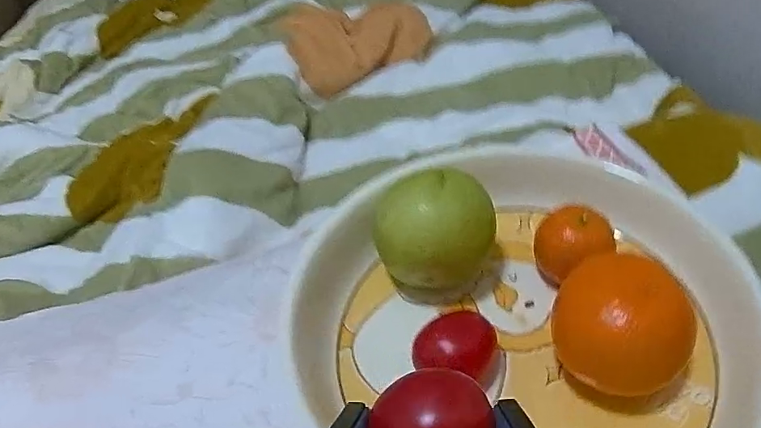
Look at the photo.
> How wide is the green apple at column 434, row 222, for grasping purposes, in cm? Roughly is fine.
It measures about 5 cm.
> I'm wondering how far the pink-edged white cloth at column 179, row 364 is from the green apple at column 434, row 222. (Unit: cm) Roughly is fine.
I'd say 13 cm.
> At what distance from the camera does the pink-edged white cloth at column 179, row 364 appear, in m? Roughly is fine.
0.25 m, roughly.
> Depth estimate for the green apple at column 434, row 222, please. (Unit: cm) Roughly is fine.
Depth: 24 cm.
